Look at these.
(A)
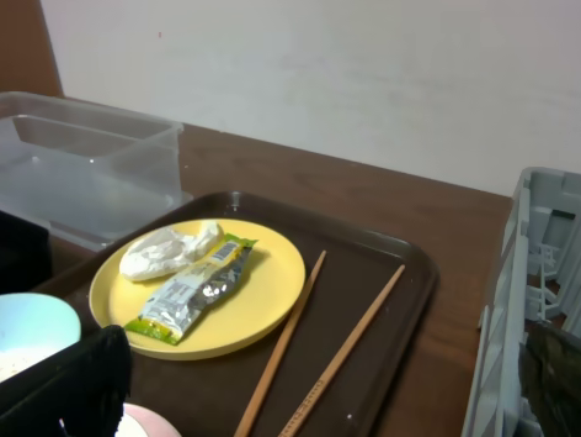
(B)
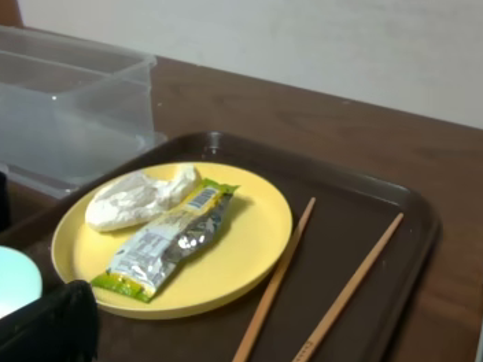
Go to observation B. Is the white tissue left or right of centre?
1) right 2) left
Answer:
2) left
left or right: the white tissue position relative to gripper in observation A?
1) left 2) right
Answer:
1) left
